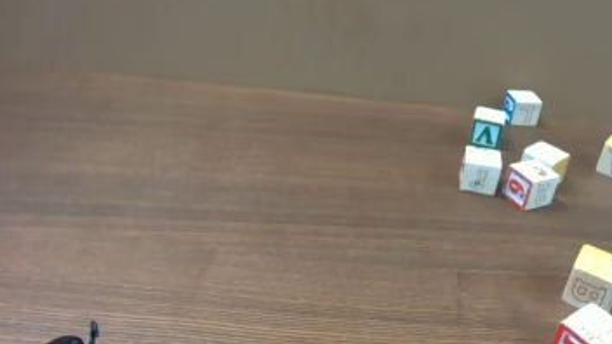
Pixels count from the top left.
Q1. Judge whether the surface at column 266, row 127 lies more than 0.7 m away from the camera. Answer yes or no.
A1. no

Q2. Of the surface at column 478, row 68 and the surface at column 246, row 188, which has the smaller depth?
A2. surface at column 246, row 188

Q3. In this picture, how far from the camera is the surface at column 117, row 125? Answer in m. Just the number.
A3. 0.530

